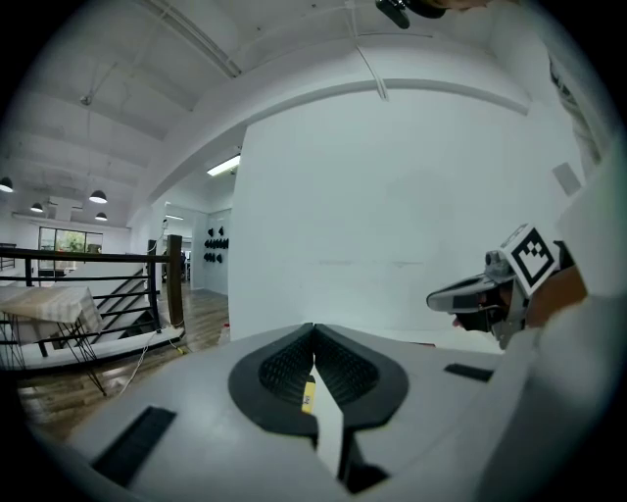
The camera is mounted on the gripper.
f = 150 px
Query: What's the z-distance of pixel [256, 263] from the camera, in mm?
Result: Around 831 mm
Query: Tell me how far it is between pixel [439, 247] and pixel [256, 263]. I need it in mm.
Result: Around 929 mm
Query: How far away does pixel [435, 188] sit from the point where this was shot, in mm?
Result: Around 529 mm
